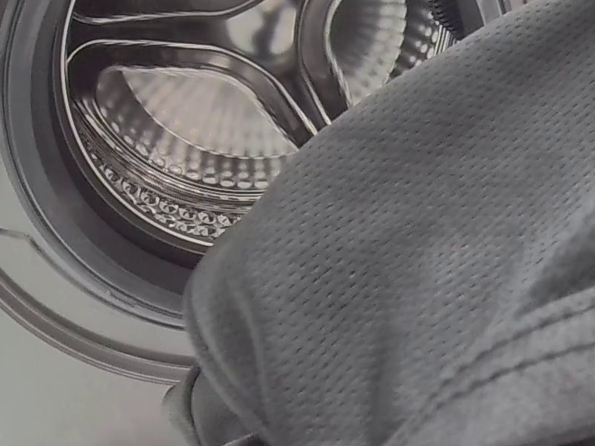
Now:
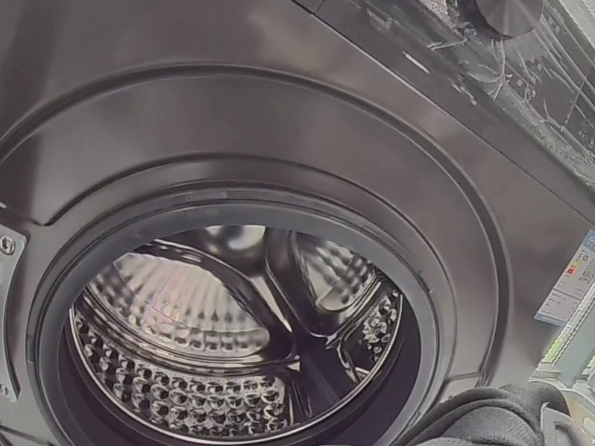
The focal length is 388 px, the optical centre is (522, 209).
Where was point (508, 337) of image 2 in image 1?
hidden
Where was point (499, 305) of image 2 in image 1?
hidden
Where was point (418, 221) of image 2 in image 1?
out of view
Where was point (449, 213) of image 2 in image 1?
out of view
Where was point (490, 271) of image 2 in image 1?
out of view
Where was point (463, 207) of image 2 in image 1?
out of view
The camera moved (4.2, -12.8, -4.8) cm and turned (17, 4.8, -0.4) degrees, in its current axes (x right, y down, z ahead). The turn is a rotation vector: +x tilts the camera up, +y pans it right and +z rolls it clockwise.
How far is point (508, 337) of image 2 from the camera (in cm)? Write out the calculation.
Same point in image 1: hidden, so can't triangulate
Depth ≈ 39.3 cm
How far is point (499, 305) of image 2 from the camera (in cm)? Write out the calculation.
Same point in image 1: hidden, so can't triangulate
Depth ≈ 36.6 cm
